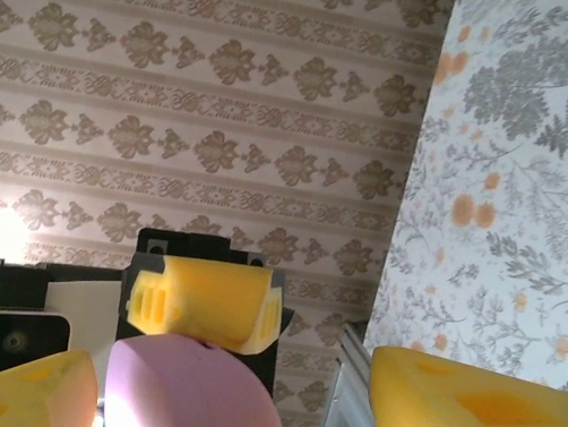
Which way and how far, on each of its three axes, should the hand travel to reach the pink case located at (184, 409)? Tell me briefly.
Estimate: 0.4in to the left, 0.2in down and 0.3in back.

